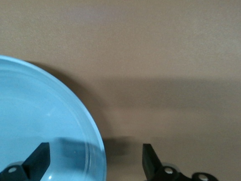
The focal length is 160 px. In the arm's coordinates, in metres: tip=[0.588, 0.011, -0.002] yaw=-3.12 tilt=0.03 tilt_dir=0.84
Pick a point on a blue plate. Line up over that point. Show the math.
Blue plate: at (24, 121)
Spot straight below the gripper: (97, 147)
Offset right in the image ≈ -0.071 m
Offset up in the image ≈ 0.030 m
Image right, in the arm's axes = (cos(yaw), sin(yaw)) = (cos(-3.12), sin(-3.12)) = (-1.000, -0.022)
Image up, in the arm's axes = (-sin(yaw), cos(yaw)) = (0.022, -1.000)
Move = offset right × image right + offset up × image up = -0.071 × (-1.000, -0.022) + 0.030 × (0.022, -1.000) = (0.072, -0.028) m
New position = tip + move = (0.588, 0.011) + (0.072, -0.028) = (0.660, -0.017) m
Distance to move = √(0.072² + (-0.028)²) = 0.077 m
Lined up before moving (within 0.02 m)? 0.077 ≥ 0.02, so no
